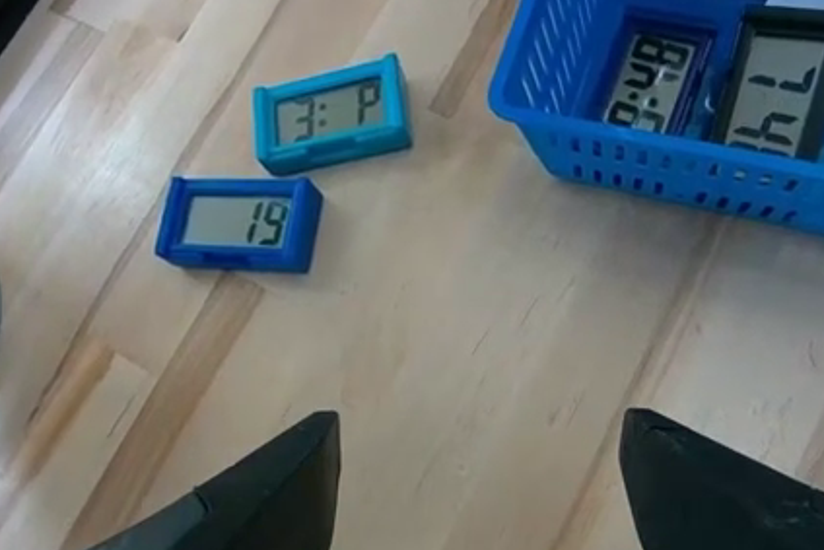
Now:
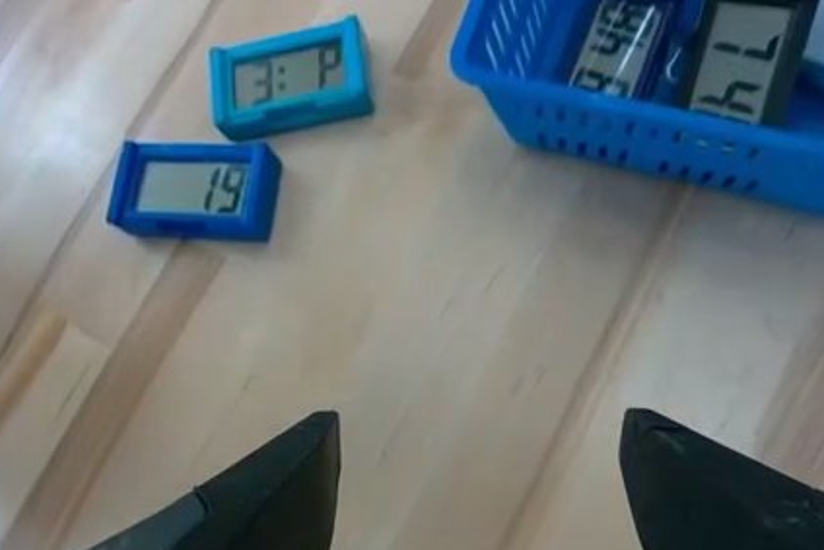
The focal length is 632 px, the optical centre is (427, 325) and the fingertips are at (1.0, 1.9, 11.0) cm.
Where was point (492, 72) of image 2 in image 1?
[528, 108]
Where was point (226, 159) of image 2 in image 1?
[269, 193]
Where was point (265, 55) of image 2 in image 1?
[306, 93]
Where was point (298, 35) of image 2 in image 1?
[338, 74]
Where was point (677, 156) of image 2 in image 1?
[713, 188]
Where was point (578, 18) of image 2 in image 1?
[612, 54]
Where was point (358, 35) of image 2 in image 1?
[397, 73]
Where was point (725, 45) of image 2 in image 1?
[761, 78]
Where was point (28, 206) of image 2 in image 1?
[81, 239]
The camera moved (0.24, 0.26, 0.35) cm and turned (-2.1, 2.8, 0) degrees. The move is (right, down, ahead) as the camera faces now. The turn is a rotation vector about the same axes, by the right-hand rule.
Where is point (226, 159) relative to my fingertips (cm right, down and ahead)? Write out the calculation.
Match in image 1: (269, 193)
Lens distortion: small
With the camera's turn undone = (269, 193) rotated by (2.1, -2.8, 0) degrees = (234, 167)
Disparity in x = 234 − 226 = 8 px, too small to triangulate
Depth ≈ 24.1 cm
Right of the camera = (x − centre x) × depth ÷ focal length = (226 − 427) × 24.1 ÷ 632 = -7.7 cm
Down from the camera = (y − centre y) × depth ÷ focal length = (159 − 325) × 24.1 ÷ 632 = -6.3 cm
Offset = (right, down, depth) − fingertips = (-7.7, -6.3, 24.1) − (1.0, 1.9, 11.0) = (-8.7, -8.2, 13.1) cm
If I closed now, would that point be between the fingertips? no
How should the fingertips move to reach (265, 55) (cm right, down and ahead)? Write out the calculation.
Match in image 1: (306, 93)
Lens distortion: small
With the camera's turn undone = (306, 93) rotated by (2.1, -2.8, 0) degrees = (272, 64)
Disparity in y = 64 − 55 = 9 px, too small to triangulate
Depth ≈ 24.9 cm
Right of the camera = (x − centre x) × depth ÷ focal length = (265 − 427) × 24.9 ÷ 632 = -6.4 cm
Down from the camera = (y − centre y) × depth ÷ focal length = (55 − 325) × 24.9 ÷ 632 = -10.6 cm
Offset = (right, down, depth) − fingertips = (-6.4, -10.6, 24.9) − (1.0, 1.9, 11.0) = (-7.4, -12.5, 13.9) cm
If I closed now, would that point be between the fingertips? no
